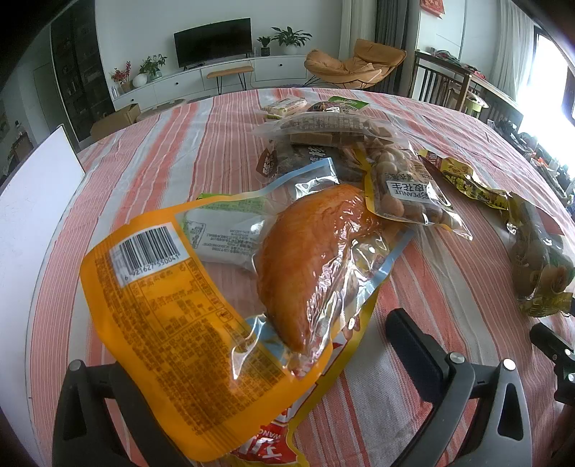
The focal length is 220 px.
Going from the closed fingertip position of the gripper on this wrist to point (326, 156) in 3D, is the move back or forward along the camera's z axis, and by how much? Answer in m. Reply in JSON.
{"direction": "forward", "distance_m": 0.035}

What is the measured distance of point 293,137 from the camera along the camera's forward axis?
0.17m

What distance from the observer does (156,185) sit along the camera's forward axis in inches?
6.92

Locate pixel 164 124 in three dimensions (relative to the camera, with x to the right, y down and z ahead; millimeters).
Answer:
(-200, -197, 271)

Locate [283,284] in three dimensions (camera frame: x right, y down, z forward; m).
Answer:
(-0.002, 0.012, 0.074)

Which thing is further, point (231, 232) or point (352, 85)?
point (352, 85)

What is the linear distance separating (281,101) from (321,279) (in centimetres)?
28.3

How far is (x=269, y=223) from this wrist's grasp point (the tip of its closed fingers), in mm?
51

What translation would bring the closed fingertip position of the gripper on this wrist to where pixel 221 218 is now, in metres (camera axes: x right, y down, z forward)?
(-0.042, -0.053, 0.002)

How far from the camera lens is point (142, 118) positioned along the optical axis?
5.174 feet

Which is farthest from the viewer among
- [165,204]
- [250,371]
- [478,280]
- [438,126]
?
[438,126]

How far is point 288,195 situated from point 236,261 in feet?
0.18

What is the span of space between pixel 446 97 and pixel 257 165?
6.615 ft

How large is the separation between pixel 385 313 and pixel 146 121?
0.46 m

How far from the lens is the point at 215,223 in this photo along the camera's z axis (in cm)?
13.0

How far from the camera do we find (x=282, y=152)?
164 mm

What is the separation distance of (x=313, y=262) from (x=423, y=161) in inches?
7.31

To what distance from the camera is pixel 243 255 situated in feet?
0.40

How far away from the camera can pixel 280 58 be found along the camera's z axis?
1647 millimetres

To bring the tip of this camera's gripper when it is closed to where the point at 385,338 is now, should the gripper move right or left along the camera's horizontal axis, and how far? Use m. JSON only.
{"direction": "right", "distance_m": 0.048}

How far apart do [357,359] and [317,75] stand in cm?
176.1

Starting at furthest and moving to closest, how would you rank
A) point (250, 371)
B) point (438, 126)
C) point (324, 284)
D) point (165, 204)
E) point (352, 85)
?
1. point (352, 85)
2. point (438, 126)
3. point (165, 204)
4. point (324, 284)
5. point (250, 371)

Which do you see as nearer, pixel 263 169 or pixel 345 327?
pixel 345 327

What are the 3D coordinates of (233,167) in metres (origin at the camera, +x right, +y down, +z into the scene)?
(-0.051, -0.071, 0.184)

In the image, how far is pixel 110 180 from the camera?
0.633 ft

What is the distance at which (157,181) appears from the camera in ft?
0.59

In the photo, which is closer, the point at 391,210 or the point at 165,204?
the point at 391,210
